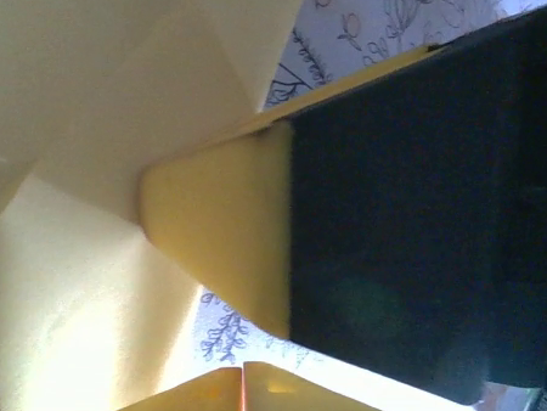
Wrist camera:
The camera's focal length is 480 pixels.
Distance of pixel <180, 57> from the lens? Roughly 10.1 centimetres.
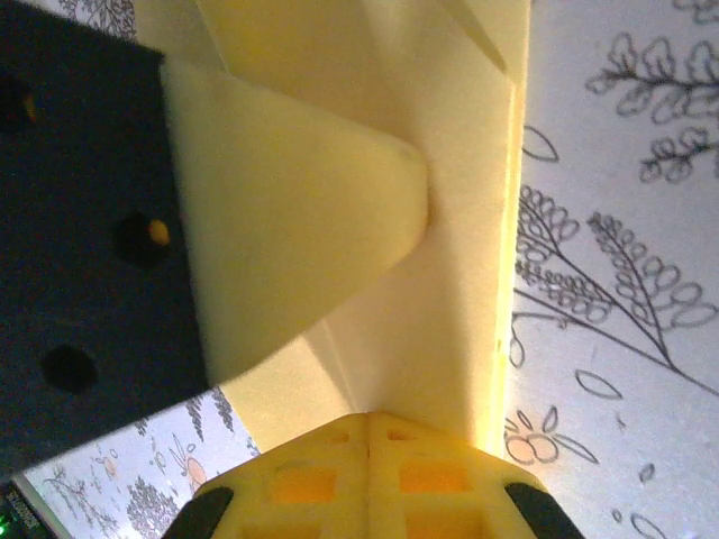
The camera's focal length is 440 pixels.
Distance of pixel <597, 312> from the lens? Roughly 6.3 centimetres.
